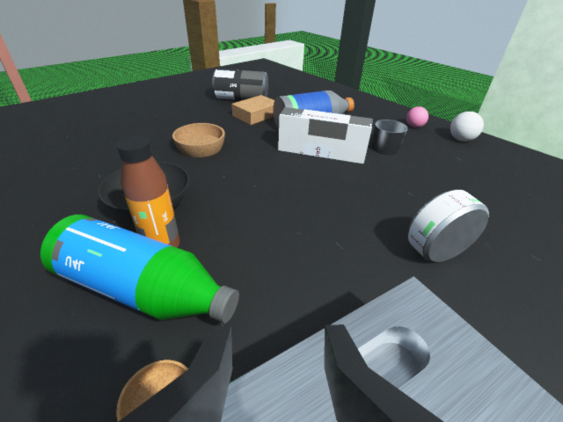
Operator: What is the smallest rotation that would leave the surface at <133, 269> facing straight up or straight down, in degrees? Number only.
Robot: 31
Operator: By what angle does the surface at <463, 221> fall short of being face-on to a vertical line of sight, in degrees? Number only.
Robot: 90
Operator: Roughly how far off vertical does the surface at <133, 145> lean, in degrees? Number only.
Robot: 89
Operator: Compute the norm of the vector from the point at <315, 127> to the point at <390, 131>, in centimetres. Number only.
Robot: 16.5
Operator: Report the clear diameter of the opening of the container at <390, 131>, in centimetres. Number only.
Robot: 5.4
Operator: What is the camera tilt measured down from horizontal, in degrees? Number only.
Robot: 39
